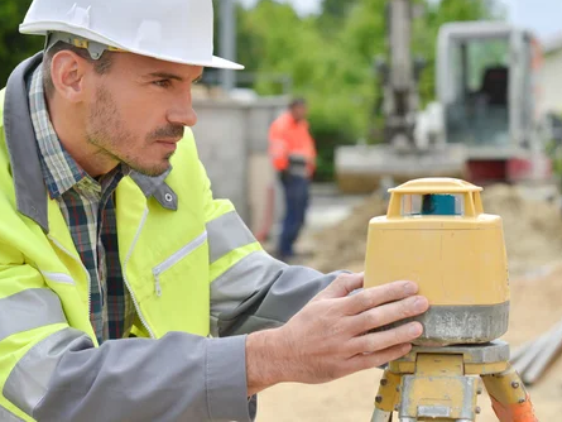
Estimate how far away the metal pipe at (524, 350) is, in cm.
707.4
